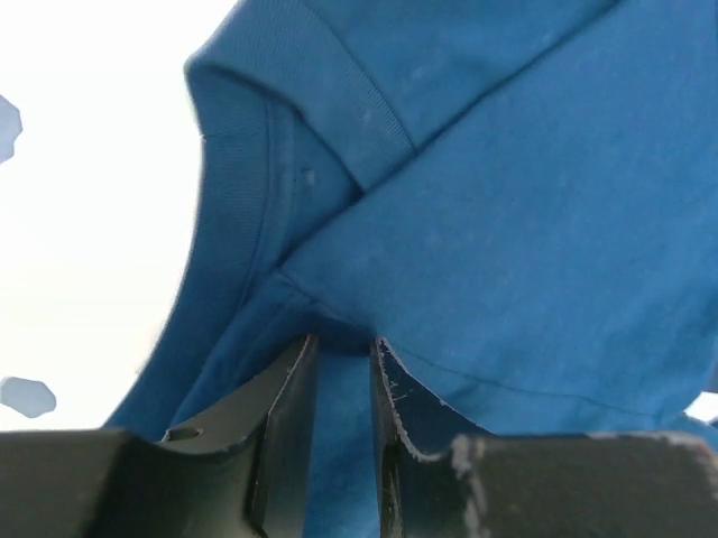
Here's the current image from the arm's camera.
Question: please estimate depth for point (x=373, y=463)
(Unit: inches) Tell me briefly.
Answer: From where the picture was taken, point (x=373, y=463) is about 6.7 inches away.

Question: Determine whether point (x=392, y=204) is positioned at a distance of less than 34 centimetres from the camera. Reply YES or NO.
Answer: YES

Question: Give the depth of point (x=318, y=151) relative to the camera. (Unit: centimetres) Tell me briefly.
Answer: Along the camera's viewing axis, point (x=318, y=151) is 12.6 centimetres out.

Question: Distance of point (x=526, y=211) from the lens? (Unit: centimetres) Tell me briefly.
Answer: Relative to the camera, point (x=526, y=211) sits at a depth of 16.0 centimetres.

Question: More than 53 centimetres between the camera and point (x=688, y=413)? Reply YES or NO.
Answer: NO

